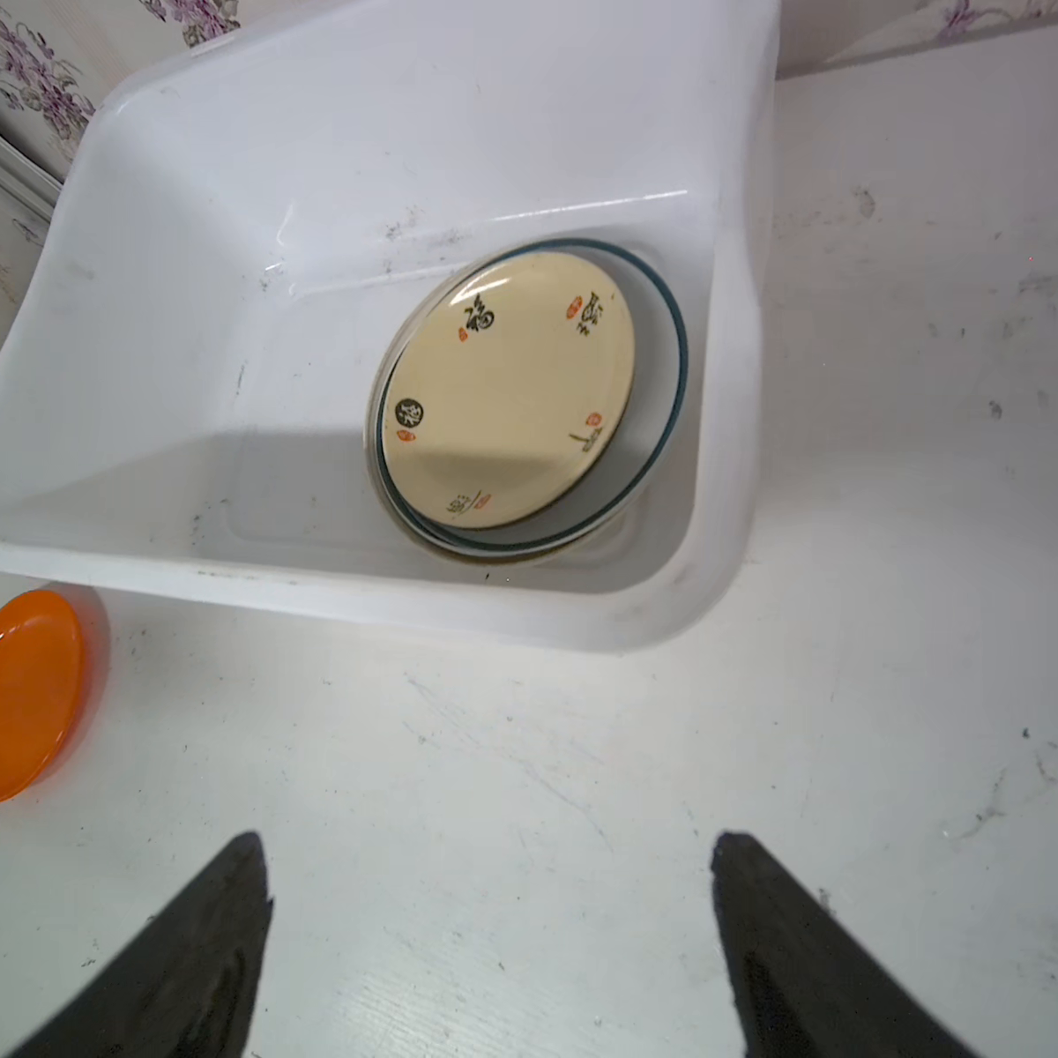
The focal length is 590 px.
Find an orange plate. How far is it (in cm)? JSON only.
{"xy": [24, 670], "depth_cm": 47.9}
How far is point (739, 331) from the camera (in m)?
0.181
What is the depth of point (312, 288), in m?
0.488
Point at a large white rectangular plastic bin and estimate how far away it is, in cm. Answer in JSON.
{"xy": [300, 170], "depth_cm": 40.4}
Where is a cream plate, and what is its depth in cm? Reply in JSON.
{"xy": [511, 380], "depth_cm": 33.3}
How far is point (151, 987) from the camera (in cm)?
7.4
